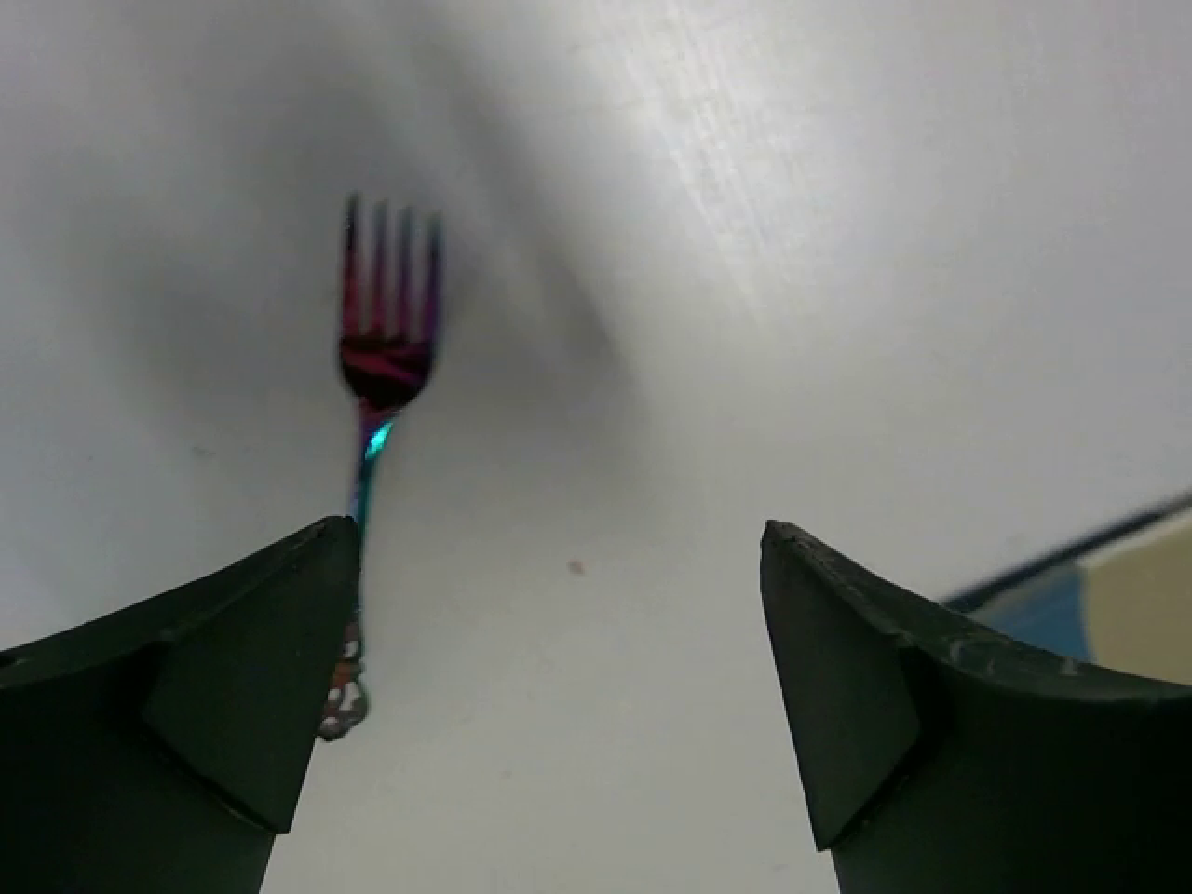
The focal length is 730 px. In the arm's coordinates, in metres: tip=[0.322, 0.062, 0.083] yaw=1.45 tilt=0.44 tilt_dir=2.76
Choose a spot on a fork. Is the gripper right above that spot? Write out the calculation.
Fork: pixel (382, 354)
Going straight down, the gripper lands at: (536, 400)
Gap right in the picture ≈ -0.042 m
Gap up in the picture ≈ 0.016 m
Picture right, in the arm's axes = (cos(yaw), sin(yaw)) = (cos(1.45), sin(1.45)) = (0.121, 0.993)
Picture up, in the arm's axes = (-sin(yaw), cos(yaw)) = (-0.993, 0.121)
Move = gap right × picture right + gap up × picture up = -0.042 × (0.121, 0.993) + 0.016 × (-0.993, 0.121) = (-0.021, -0.040) m
Goal = tip + move = (0.322, 0.062) + (-0.021, -0.040) = (0.301, 0.022) m
Length of the move = √((-0.021)² + (-0.040)²) = 0.045 m
Lined up (within 0.02 m)? 0.045 ≥ 0.02, so no
